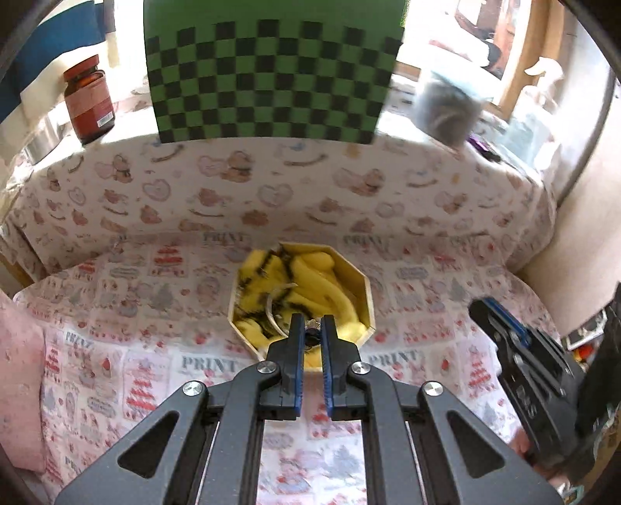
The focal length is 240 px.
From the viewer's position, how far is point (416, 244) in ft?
1.010

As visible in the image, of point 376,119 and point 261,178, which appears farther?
point 261,178

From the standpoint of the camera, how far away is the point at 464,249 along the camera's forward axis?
0.320 metres

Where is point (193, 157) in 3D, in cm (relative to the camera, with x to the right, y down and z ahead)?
(-10.7, -9.5, 19.0)

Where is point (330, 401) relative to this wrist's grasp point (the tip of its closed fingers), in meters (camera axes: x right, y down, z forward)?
(0.007, 0.010, -0.065)

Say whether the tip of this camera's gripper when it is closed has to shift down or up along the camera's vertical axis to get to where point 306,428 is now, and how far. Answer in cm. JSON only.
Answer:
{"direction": "down", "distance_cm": 10.8}

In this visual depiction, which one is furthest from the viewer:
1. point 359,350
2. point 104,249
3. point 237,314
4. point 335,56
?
point 104,249

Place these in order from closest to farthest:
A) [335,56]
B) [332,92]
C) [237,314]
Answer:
1. [335,56]
2. [332,92]
3. [237,314]

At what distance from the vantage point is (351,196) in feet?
0.818

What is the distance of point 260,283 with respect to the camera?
22.1cm

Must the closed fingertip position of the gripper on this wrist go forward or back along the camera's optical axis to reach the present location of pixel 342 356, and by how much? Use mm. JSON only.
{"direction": "back", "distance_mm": 45}

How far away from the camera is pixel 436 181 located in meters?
0.233

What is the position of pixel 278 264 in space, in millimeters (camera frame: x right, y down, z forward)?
(-29, 5, 233)

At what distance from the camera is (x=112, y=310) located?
201 mm

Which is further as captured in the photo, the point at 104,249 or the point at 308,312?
the point at 104,249

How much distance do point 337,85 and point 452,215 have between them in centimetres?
23.8

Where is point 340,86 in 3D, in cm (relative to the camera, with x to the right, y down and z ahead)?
(2.2, -11.8, 13.1)

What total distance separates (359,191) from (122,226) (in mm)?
304

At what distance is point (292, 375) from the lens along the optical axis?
0.075 meters

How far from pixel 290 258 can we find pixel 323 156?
104mm

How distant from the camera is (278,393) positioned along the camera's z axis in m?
0.068

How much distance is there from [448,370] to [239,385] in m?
0.234

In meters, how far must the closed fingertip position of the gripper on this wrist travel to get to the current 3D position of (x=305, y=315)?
0.095

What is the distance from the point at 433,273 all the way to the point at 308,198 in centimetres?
18.2

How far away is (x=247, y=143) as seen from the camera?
0.187m

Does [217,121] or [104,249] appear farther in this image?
[104,249]

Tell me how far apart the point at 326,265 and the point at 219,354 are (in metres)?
0.132
